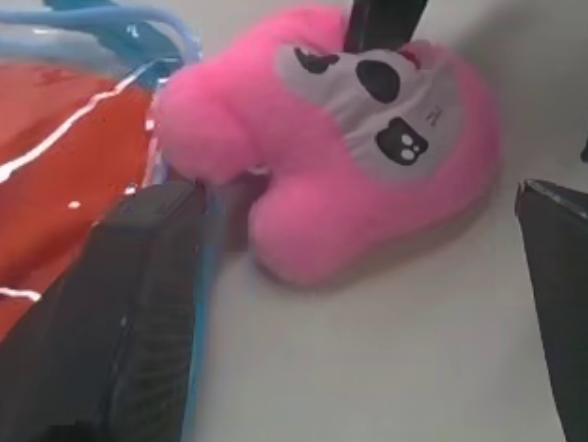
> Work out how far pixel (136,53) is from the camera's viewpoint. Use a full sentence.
In this image, the depth of pixel (136,53) is roughly 269 mm.
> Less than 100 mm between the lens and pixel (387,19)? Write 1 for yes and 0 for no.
0
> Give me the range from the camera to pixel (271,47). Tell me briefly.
By my estimate, pixel (271,47) is 227 mm from the camera.
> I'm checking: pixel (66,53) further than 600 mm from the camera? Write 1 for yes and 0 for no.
0
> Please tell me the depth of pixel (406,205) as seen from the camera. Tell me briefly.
The z-distance from the camera to pixel (406,205) is 230 mm.
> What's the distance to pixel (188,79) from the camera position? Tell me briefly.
In camera coordinates, pixel (188,79) has a depth of 231 mm.
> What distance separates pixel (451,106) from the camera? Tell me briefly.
From the lens, pixel (451,106) is about 237 mm away.
